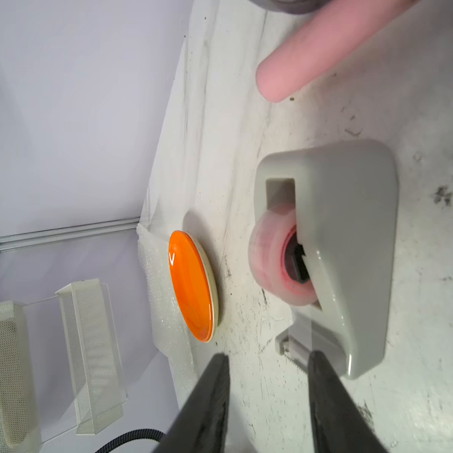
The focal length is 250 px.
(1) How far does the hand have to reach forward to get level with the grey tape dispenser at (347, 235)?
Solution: Close to 38 millimeters.
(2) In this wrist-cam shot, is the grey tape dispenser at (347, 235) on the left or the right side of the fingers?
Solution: Looks like right.
